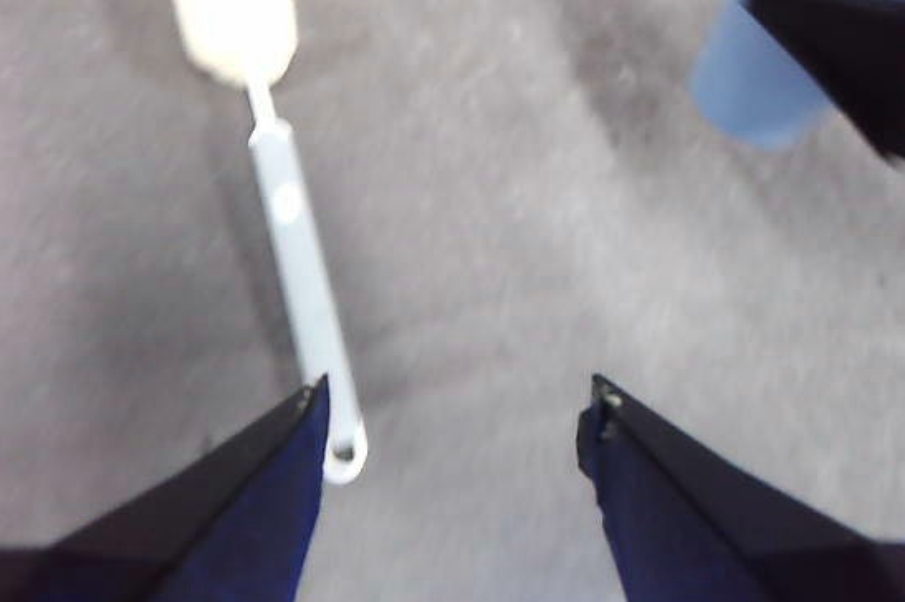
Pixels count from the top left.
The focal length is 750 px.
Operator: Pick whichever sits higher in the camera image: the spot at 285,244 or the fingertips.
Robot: the spot at 285,244
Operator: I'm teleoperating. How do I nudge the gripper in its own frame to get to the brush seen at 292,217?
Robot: 7.5 centimetres to the left; 3.2 centimetres down; 20.6 centimetres forward
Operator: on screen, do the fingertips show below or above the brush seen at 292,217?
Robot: below
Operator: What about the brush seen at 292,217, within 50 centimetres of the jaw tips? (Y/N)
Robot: Y
